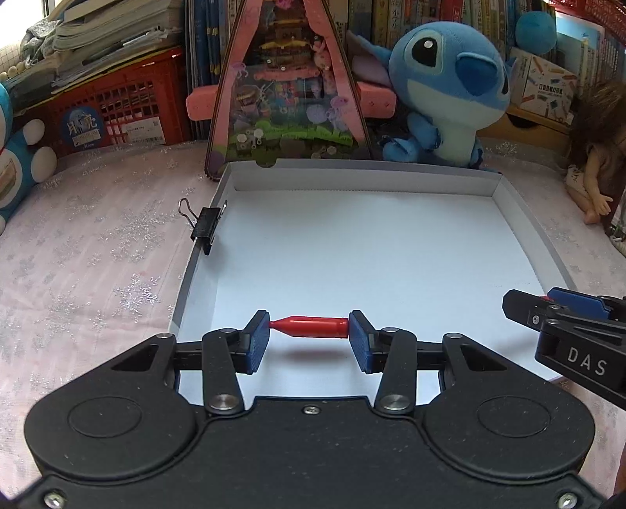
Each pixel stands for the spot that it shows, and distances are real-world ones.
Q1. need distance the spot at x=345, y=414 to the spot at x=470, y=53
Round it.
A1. 12 inches

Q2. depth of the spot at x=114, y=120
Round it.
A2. 13 inches

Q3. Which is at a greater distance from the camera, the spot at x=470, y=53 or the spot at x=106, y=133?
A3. the spot at x=106, y=133

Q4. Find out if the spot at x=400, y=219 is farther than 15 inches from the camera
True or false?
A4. false

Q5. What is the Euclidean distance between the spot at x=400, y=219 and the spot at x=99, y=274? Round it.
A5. 11 inches

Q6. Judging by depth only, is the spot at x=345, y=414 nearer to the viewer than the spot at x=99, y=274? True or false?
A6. true

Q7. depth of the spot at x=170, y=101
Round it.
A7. 12 inches

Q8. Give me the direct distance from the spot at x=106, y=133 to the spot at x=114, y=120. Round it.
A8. 1 inch

